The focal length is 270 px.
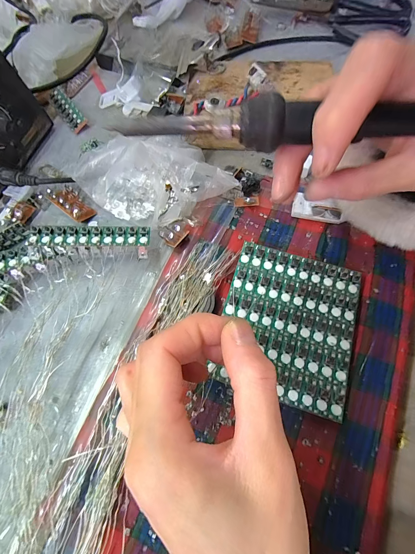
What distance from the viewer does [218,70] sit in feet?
0.905

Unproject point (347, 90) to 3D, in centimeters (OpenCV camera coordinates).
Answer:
(5.1, -6.7, 9.9)

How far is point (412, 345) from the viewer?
0.942ft

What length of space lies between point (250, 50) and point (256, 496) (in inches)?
17.60

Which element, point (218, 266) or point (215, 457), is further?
point (218, 266)

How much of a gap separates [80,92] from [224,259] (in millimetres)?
287

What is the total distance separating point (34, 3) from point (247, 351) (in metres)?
0.609

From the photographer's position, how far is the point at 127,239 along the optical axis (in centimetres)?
22.4

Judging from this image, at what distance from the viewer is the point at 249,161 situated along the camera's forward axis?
28.2cm

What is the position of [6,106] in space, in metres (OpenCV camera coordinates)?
(-0.190, -0.161, 0.260)

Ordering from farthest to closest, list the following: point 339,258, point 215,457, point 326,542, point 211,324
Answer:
1. point 339,258
2. point 326,542
3. point 211,324
4. point 215,457

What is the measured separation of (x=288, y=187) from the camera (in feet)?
0.455

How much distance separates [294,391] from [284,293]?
0.070 metres

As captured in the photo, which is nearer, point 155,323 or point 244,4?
point 155,323

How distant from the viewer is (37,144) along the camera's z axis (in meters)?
0.300

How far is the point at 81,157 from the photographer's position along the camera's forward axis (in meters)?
0.280

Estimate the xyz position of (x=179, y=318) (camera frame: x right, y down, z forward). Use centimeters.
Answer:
(-2.1, 3.1, 20.8)

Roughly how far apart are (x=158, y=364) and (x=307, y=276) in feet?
0.493

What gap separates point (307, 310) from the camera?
0.206 metres

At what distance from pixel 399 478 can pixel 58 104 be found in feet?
1.630

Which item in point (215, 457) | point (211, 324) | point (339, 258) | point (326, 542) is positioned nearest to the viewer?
point (215, 457)

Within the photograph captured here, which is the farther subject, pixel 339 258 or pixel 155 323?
pixel 339 258

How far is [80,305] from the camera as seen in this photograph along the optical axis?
0.760ft
